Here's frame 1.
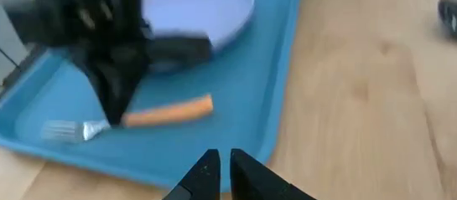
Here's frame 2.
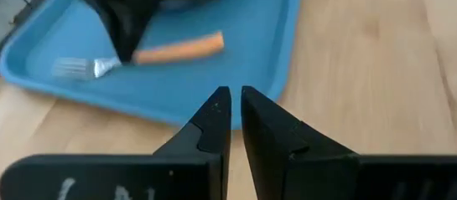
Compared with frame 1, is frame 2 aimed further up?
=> no
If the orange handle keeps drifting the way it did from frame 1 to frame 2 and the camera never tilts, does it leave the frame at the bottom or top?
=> top
